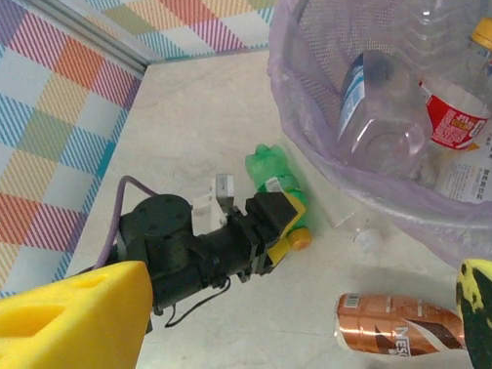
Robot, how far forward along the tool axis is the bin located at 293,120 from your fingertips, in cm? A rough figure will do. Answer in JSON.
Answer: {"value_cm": 17}
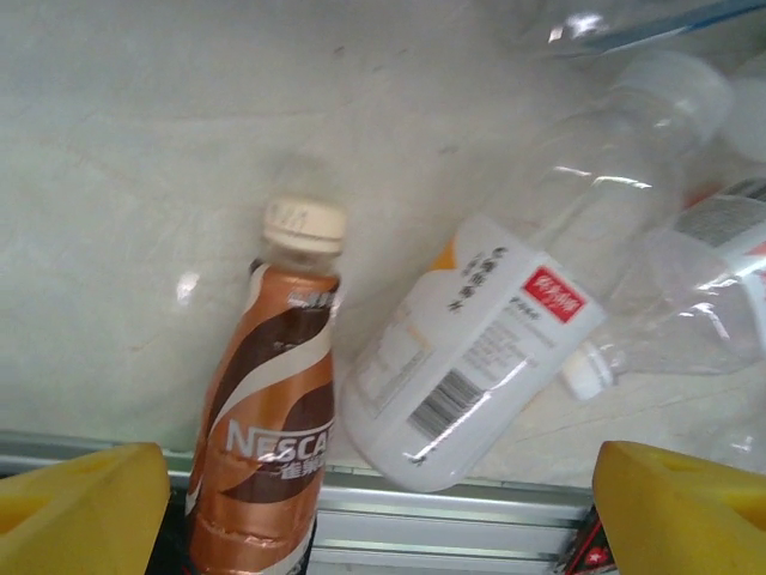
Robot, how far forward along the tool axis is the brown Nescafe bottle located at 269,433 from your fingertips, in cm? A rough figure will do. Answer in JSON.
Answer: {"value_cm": 7}
